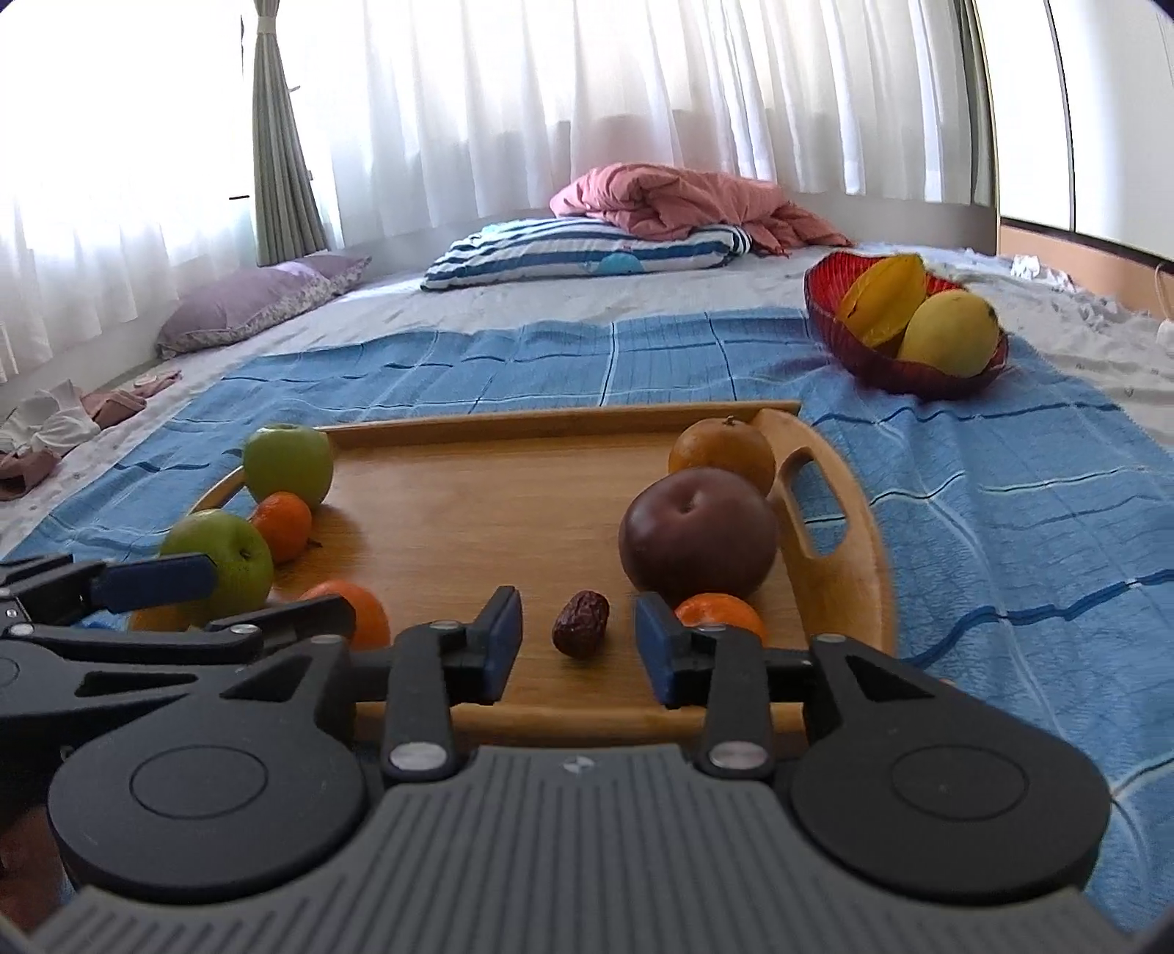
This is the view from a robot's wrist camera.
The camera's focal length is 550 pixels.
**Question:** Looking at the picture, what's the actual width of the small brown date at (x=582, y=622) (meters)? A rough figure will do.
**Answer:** 0.02 meters

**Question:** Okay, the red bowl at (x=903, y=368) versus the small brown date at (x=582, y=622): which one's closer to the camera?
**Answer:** the small brown date

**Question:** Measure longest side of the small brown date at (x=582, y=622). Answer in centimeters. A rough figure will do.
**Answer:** 3 centimeters

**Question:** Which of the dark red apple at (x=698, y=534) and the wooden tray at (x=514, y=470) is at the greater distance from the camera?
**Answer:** the wooden tray

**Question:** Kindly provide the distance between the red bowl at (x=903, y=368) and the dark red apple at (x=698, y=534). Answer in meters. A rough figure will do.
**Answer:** 0.32 meters

